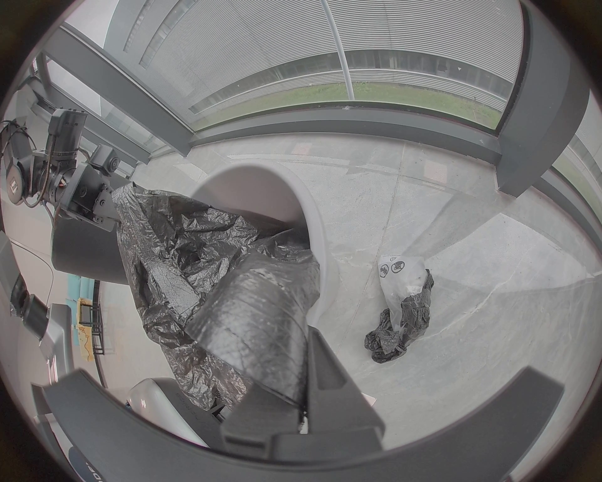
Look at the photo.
closest between the surface at 410,363 and the surface at 276,120 = The surface at 410,363
closer to viewer the surface at 281,150 vs the surface at 424,221 = The surface at 424,221
range to the surface at 213,139 = 70 cm
distance between the surface at 428,141 and the surface at 356,325 = 47 cm
the surface at 356,325 distance from viewpoint = 29 cm
true distance the surface at 281,150 to the surface at 410,363 = 65 cm
